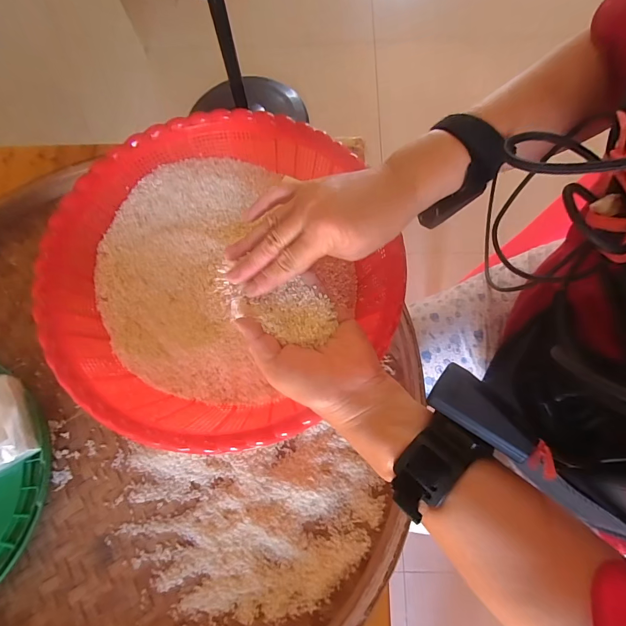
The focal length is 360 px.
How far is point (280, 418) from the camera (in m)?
0.347
